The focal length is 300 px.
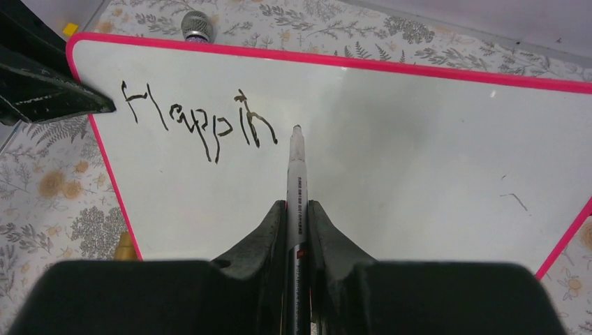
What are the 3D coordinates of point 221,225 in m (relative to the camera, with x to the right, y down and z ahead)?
(-0.081, 0.057, 0.317)

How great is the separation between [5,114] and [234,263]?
317 mm

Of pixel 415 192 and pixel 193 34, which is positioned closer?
pixel 415 192

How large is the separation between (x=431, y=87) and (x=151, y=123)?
23.1 centimetres

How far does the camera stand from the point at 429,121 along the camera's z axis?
20.7 cm

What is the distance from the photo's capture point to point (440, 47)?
1.514 feet

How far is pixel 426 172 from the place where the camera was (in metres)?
0.23

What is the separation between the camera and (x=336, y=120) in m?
0.22

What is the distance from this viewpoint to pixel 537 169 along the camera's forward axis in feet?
0.67

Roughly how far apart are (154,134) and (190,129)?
39 mm

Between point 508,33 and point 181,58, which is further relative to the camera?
point 508,33

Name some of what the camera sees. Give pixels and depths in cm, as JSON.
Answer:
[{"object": "marker", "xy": [296, 168], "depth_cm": 15.2}]

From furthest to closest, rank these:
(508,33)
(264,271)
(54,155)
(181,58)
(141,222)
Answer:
(54,155) > (508,33) > (141,222) > (181,58) > (264,271)

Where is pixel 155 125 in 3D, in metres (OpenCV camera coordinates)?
(-0.129, -0.040, 0.270)

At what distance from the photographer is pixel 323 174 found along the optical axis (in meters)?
0.25

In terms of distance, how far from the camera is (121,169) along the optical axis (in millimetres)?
310

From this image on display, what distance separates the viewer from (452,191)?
0.753 feet

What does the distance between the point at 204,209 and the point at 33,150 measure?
41.0 centimetres
